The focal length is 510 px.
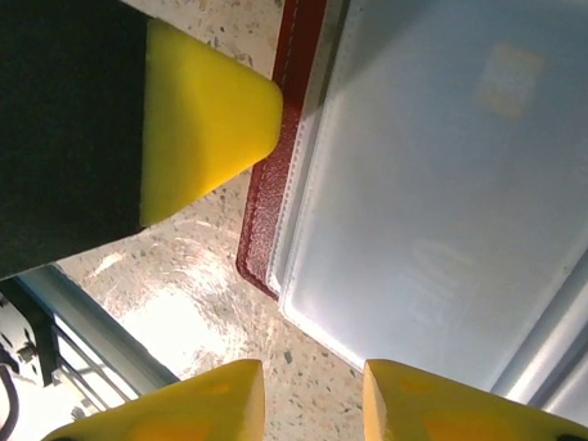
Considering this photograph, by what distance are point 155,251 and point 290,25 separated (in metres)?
0.113

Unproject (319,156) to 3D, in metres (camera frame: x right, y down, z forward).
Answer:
(0.006, -0.014, 0.112)

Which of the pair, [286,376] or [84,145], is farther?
[286,376]

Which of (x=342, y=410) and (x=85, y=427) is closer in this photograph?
(x=85, y=427)

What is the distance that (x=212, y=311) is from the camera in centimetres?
18.4

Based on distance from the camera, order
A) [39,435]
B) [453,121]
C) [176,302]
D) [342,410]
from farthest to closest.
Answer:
[39,435] → [176,302] → [342,410] → [453,121]

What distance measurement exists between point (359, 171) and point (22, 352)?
0.294m

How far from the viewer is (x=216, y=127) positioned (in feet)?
0.302

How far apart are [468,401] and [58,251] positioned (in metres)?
0.068

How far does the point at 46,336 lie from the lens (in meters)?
0.314

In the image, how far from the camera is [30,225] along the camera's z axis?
8.1 cm

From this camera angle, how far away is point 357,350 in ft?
0.422

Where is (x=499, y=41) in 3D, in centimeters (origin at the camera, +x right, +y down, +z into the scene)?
(3.3, -2.9, 7.9)

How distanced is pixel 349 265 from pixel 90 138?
2.52 inches

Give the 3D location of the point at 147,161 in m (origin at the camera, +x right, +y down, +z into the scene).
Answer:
(-0.024, -0.010, 0.084)

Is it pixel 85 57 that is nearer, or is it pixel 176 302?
pixel 85 57

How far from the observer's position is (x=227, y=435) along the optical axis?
0.066 metres

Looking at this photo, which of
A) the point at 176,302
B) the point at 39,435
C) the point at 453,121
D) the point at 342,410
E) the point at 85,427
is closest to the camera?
the point at 85,427

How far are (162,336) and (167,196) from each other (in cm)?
14.4

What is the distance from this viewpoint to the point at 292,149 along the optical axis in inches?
4.66

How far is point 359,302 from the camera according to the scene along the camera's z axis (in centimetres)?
12.1

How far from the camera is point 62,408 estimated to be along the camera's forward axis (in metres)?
0.361
